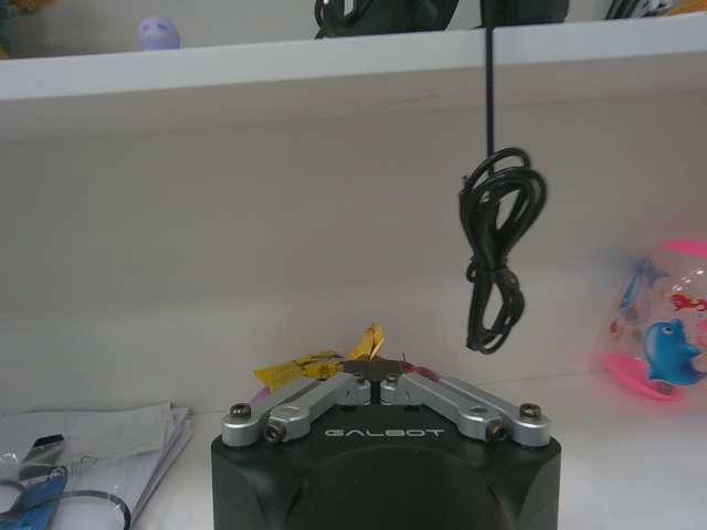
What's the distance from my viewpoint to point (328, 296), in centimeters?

Maybe 50 cm.

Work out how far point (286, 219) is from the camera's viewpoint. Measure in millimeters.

The depth is 473 mm.

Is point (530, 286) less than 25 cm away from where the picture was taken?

No

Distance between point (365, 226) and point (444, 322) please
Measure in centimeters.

That's roughly 15 cm.

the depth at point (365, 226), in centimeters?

48 cm from the camera.

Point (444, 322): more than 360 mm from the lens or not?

Yes

